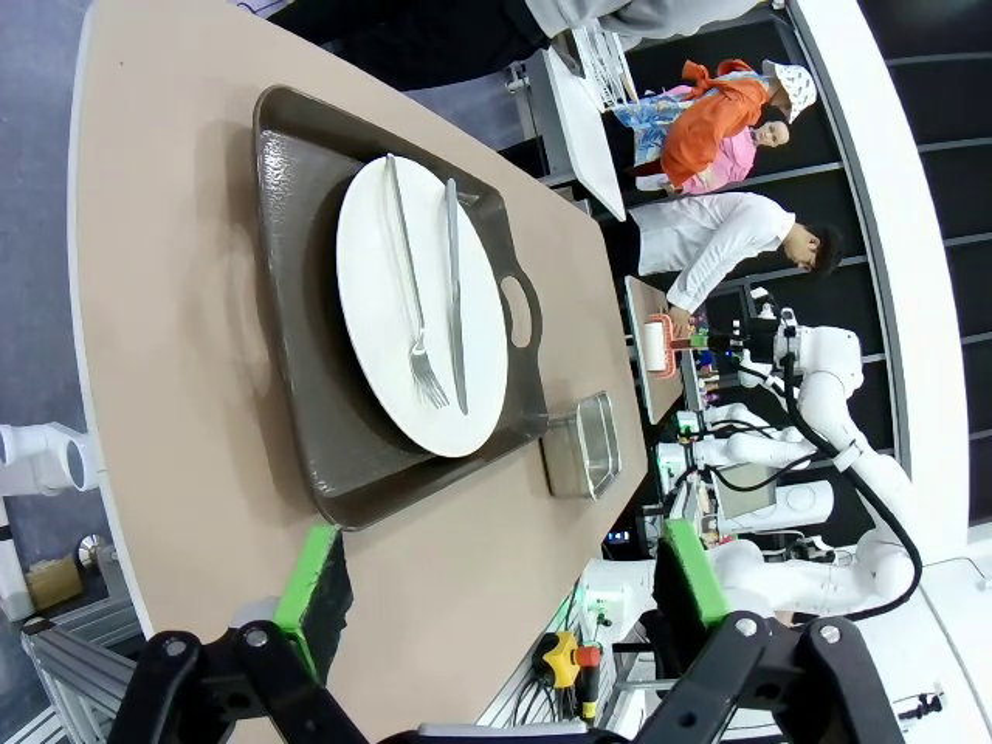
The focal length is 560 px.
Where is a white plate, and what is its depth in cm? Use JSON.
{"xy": [365, 310], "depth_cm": 38.2}
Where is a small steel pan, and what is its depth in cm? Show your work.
Pixel: (582, 450)
Opposite edges: (573, 404), (587, 498)
Apparent size = √((587 − 573)² + (498 − 404)²) = 95 px
Actual size ≈ 11.5 cm
Depth = focal length × actual size ÷ apparent size = 560 × 11.5 ÷ 95 = 67.8 cm
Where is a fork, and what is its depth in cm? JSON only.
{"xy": [422, 363], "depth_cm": 44.4}
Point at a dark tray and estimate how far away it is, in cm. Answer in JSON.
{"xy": [287, 233], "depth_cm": 34.1}
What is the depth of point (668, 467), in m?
2.245
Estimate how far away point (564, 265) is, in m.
0.919
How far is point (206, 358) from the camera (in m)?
0.276
